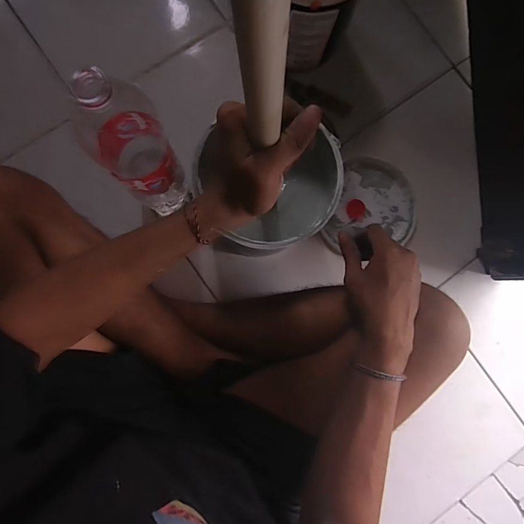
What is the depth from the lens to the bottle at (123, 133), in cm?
42.0
